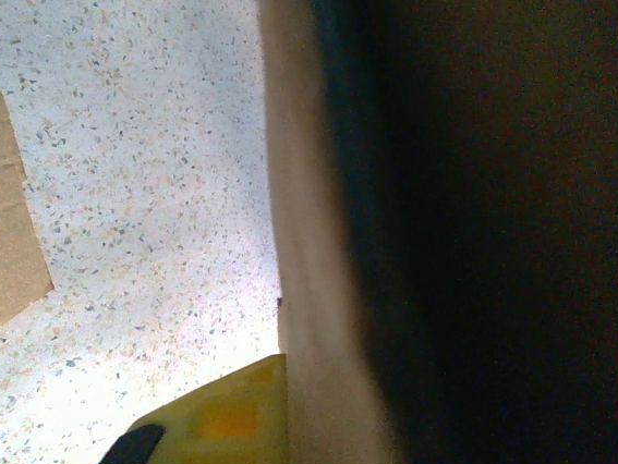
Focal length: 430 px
The spot at pixel (157,122) lies at roughly 0.231 m from the camera.
The camera is separated from the spot at pixel (119,125) by 0.210 m.
In this photo, of the spot at pixel (189,207) and the spot at pixel (88,102), the more distant one is the spot at pixel (189,207).
Looking through the camera, the spot at pixel (43,16) is about 0.175 m away.
Given the spot at pixel (189,354) and the spot at pixel (118,101), the farther one from the lens is the spot at pixel (189,354).
Going straight from the spot at pixel (43,16) to the spot at pixel (189,354) covers 0.194 m.
